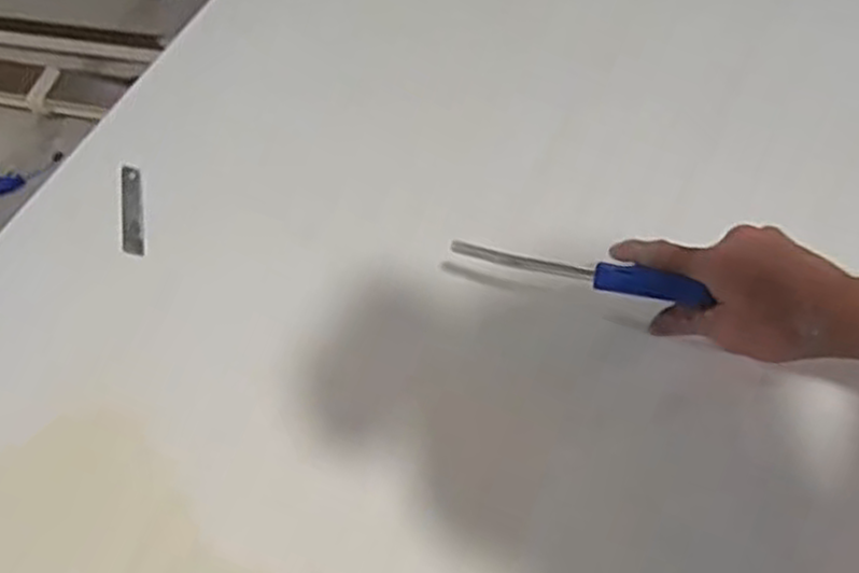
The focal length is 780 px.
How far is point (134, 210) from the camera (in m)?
0.672
